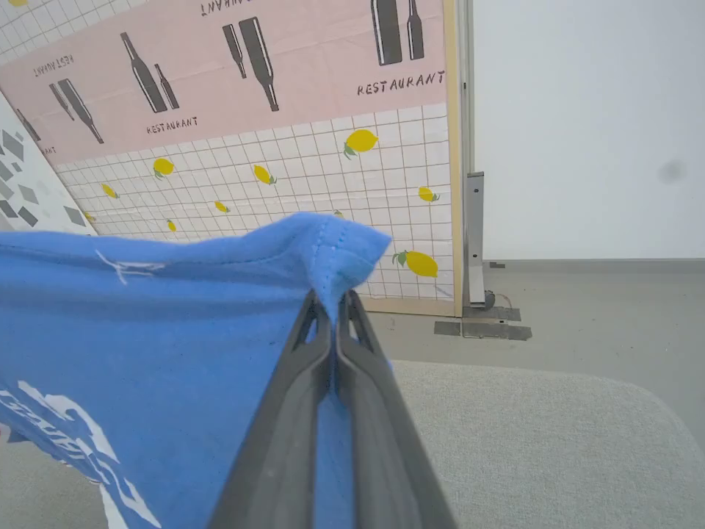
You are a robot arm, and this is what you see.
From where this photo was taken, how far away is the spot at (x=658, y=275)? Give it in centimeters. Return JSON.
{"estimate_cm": 102.3}

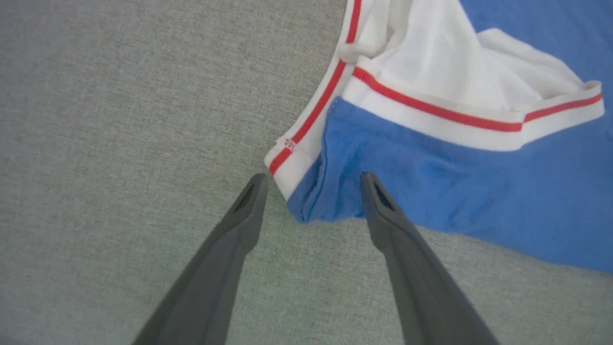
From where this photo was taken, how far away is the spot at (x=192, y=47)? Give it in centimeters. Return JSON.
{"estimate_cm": 13.0}

